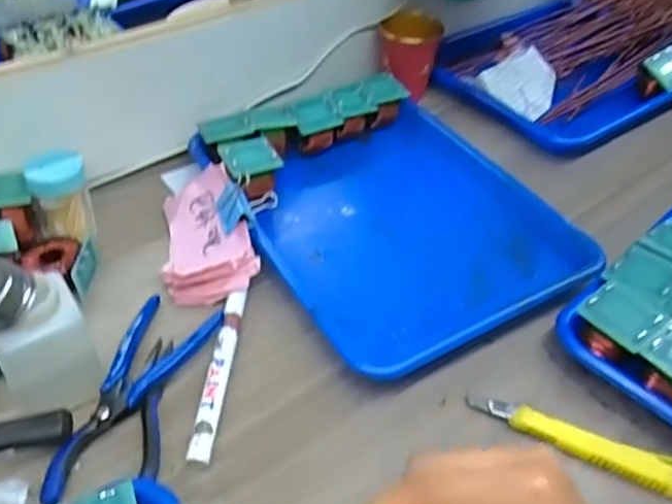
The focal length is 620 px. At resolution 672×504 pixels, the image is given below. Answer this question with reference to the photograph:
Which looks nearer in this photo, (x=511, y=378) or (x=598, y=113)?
(x=511, y=378)

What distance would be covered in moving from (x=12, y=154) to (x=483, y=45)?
25.27 inches

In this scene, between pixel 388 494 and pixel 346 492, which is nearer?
pixel 388 494

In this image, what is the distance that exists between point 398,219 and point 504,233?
0.318 ft

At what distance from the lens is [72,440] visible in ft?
1.249

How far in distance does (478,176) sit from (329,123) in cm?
15.6

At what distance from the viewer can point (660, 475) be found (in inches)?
15.76

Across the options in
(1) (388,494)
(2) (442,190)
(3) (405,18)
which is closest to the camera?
(1) (388,494)

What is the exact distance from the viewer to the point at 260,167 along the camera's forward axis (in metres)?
0.546

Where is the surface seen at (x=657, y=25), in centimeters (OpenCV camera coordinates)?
(43.4, -30.8, 84.4)

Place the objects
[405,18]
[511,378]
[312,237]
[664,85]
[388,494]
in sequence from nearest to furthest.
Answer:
[388,494]
[511,378]
[312,237]
[405,18]
[664,85]

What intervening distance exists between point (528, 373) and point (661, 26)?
2.045 feet

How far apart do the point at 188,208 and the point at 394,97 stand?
0.852 ft

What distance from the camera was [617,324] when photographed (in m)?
0.441

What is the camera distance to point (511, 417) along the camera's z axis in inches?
16.75

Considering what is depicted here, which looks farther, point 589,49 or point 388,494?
point 589,49

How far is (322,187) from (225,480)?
0.313 m

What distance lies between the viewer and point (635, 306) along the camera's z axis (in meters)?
0.451

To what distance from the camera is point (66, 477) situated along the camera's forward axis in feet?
1.223

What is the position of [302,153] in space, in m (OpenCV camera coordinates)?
(-0.035, -0.103, 0.634)

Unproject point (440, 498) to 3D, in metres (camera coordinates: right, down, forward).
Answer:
(0.038, 0.090, 0.235)

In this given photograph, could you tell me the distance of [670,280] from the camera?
0.469 metres

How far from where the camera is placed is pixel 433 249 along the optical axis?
0.558 metres
